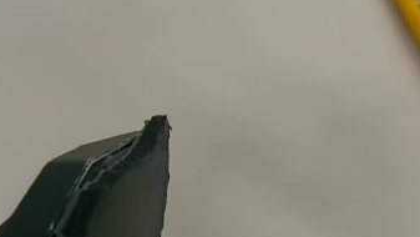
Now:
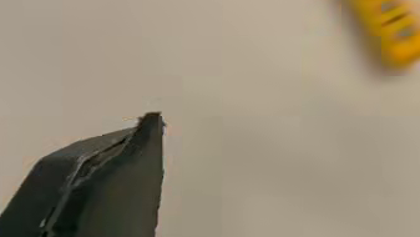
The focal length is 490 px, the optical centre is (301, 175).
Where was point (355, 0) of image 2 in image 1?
out of view
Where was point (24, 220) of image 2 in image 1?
on the gripper
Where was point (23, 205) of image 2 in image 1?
on the gripper
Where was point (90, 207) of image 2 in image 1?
on the gripper
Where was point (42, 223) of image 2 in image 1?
on the gripper
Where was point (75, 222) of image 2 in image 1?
on the gripper
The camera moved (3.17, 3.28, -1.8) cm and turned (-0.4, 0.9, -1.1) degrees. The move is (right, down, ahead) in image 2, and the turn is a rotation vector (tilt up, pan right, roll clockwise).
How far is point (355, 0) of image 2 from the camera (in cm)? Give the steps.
In image 1: out of view, so can't triangulate
Estimated depth ≈ 19.9 cm
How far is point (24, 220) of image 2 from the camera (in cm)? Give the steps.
In image 1: it moves with the camera, so can't triangulate
Estimated depth ≈ 6.1 cm
